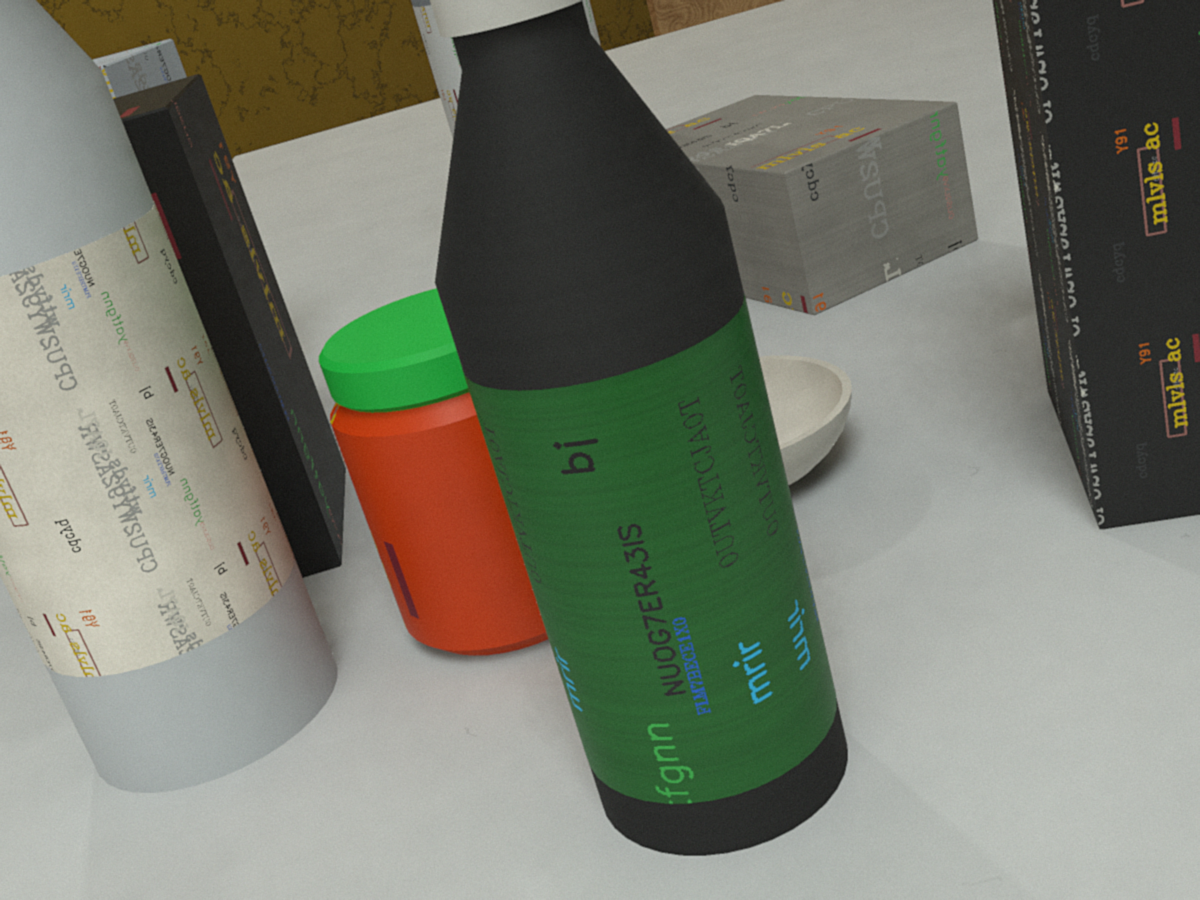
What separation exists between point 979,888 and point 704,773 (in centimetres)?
6.0

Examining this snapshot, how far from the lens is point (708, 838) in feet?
1.01

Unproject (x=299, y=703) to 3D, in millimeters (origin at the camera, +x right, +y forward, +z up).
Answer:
(-87, 402, -73)

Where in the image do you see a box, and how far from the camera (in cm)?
(833, 191), 59.1 cm

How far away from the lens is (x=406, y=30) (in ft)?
10.39

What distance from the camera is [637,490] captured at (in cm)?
27.3

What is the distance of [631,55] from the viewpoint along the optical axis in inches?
56.65

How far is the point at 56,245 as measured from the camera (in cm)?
33.7

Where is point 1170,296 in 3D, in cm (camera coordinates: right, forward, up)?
(14.6, 35.7, 3.9)

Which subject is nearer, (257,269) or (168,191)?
(168,191)

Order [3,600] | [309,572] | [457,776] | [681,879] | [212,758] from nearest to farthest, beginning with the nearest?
[681,879] → [457,776] → [212,758] → [309,572] → [3,600]

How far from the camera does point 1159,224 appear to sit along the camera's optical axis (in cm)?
34.9

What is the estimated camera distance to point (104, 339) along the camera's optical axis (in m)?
0.35

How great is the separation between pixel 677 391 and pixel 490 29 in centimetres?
7.6

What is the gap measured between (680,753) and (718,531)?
52mm

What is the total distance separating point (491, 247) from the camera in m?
0.26

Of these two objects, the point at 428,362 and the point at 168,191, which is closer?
the point at 428,362

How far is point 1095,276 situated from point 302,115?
2.89 m
